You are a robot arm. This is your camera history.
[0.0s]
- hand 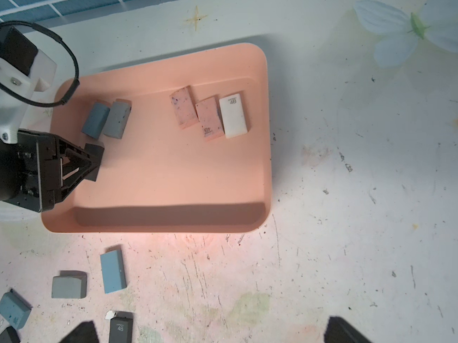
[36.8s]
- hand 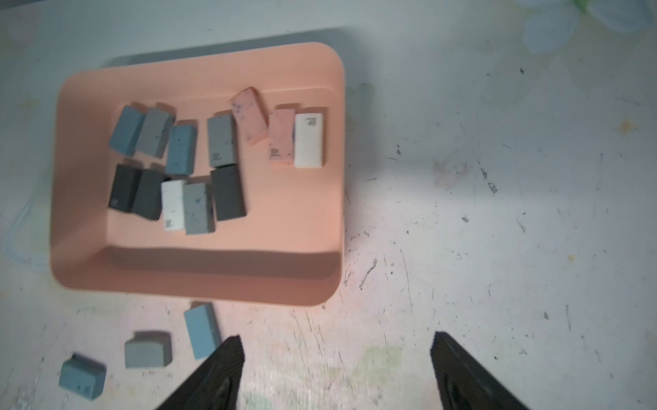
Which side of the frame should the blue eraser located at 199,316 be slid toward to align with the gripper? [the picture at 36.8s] Right.
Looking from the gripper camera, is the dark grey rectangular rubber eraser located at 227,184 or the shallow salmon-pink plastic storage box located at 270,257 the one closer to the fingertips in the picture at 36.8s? The shallow salmon-pink plastic storage box.
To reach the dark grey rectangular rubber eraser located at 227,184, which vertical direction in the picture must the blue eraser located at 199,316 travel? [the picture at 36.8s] Up.
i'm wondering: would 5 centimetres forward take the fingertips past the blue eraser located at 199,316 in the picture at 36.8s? Nope.
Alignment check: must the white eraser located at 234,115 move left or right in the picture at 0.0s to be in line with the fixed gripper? Left.
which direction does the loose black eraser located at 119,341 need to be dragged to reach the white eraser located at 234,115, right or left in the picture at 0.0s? Right.
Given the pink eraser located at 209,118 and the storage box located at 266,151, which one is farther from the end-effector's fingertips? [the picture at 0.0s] The pink eraser.
